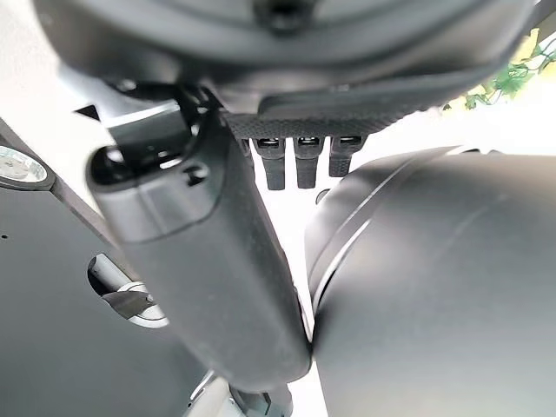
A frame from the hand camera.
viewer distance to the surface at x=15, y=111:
65 centimetres
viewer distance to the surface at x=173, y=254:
7 centimetres
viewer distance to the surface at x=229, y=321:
9 centimetres
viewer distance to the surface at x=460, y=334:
6 centimetres
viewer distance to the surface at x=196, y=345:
10 centimetres
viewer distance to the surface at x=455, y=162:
10 centimetres
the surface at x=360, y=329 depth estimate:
9 centimetres
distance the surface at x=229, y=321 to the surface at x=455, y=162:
10 centimetres
